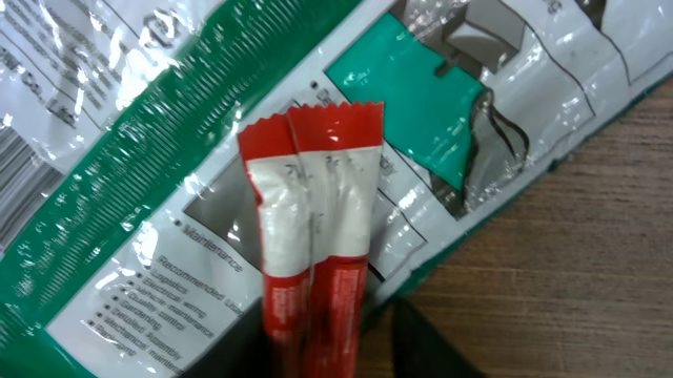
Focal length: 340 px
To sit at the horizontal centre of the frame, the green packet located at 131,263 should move right.
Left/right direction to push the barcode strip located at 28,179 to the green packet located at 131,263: right.
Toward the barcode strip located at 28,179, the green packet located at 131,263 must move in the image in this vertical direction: up.
